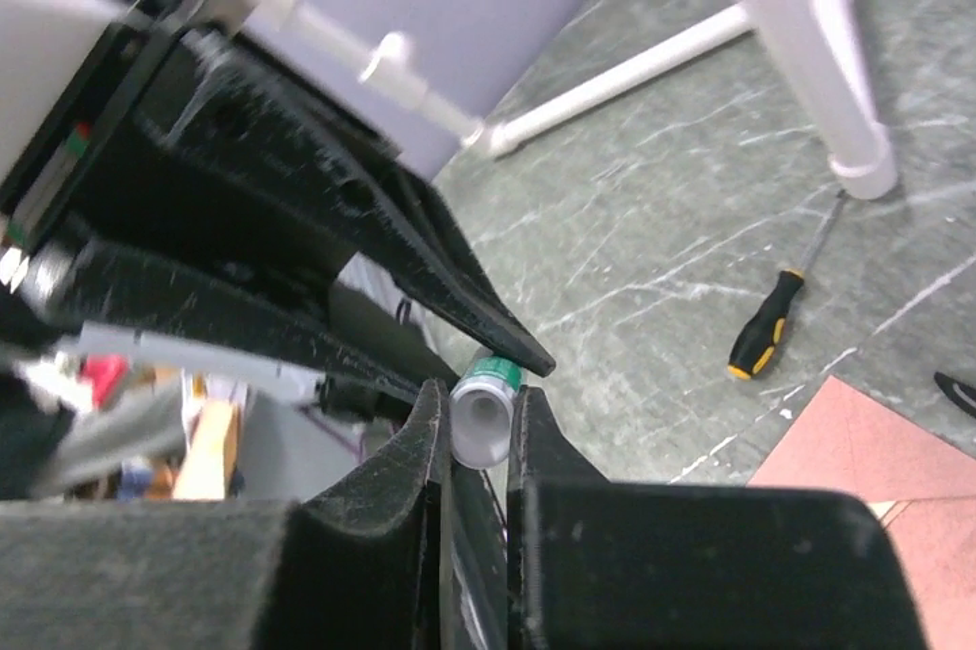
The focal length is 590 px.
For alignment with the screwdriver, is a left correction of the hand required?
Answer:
no
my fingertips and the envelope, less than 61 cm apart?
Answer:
yes
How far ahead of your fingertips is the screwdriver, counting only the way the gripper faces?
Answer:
18 cm
